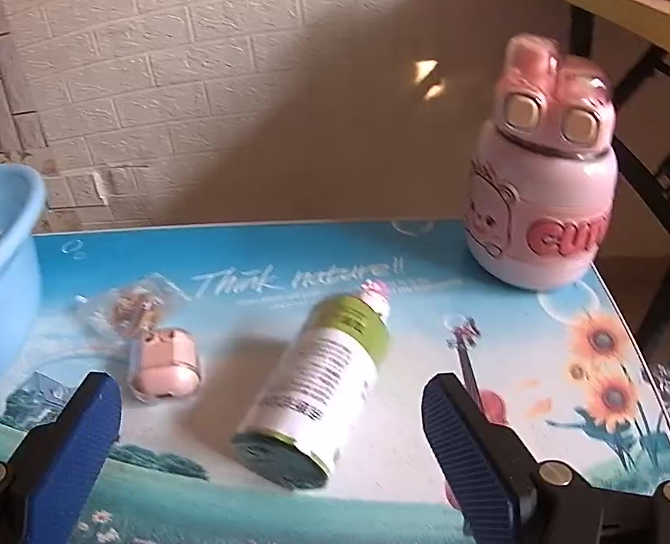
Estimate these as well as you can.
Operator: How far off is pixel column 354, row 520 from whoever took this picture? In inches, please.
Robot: ~7.8 inches.
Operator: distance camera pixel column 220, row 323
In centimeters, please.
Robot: ~30.4 centimeters.
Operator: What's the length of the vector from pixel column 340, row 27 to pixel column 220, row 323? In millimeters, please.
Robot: ~633 millimeters.
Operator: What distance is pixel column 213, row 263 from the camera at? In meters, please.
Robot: ~0.355 meters.
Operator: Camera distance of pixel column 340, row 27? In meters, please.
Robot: ~0.733 meters.
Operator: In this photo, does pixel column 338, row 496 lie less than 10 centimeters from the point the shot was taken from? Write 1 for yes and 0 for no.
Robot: 0
